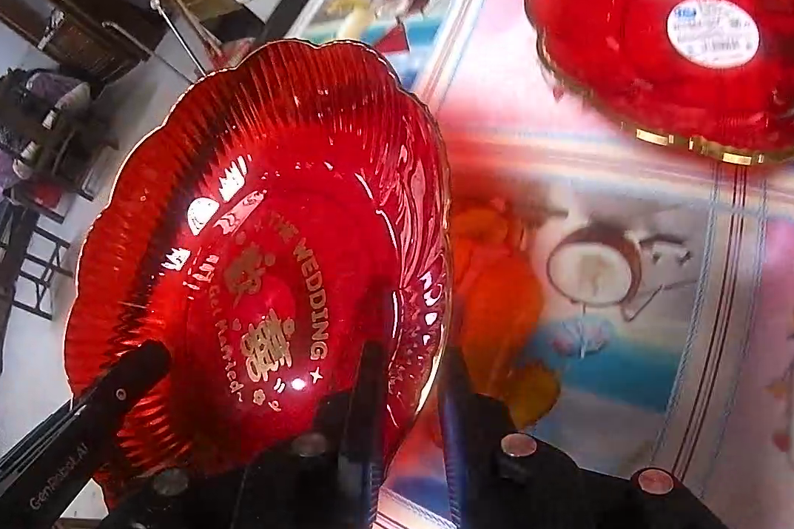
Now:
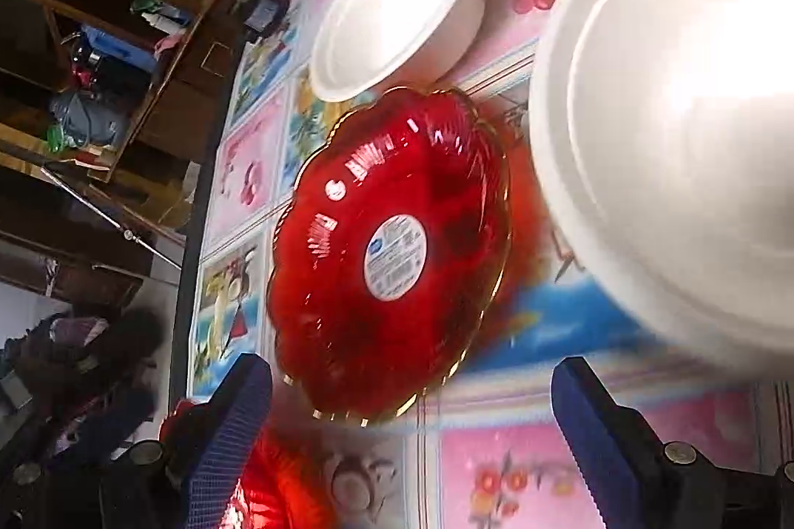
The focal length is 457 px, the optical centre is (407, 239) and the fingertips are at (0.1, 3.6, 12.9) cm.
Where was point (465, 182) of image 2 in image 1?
out of view
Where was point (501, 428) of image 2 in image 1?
out of view
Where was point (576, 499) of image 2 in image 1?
out of view
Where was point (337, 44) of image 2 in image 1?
out of view
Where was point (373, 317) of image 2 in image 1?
[680, 71]
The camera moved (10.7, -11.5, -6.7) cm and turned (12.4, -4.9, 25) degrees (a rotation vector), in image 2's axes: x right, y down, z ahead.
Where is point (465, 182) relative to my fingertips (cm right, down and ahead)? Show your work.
In image 1: out of view, so can't triangulate
Estimated depth ≈ 19.5 cm
Right of the camera = (x - centre x) · depth / focal length = (465 - 407) · 19.5 / 457 = 2.5 cm
Down from the camera = (y - centre y) · depth / focal length = (182 - 239) · 19.5 / 457 = -2.4 cm
From the fingertips = (right, down, depth) - fingertips = (2.5, -2.4, 19.5) - (0.1, 3.6, 12.9) = (2.4, -6.0, 6.6) cm
Between the fingers? no
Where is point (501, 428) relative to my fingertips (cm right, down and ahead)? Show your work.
In image 1: out of view, so can't triangulate
Estimated depth ≈ 16.0 cm
Right of the camera ≈ 3.6 cm
Down from the camera ≈ 7.1 cm
From the fingertips = (right, down, depth) - fingertips = (3.6, 7.1, 16.0) - (0.1, 3.6, 12.9) = (3.5, 3.5, 3.1) cm
Between the fingers? no
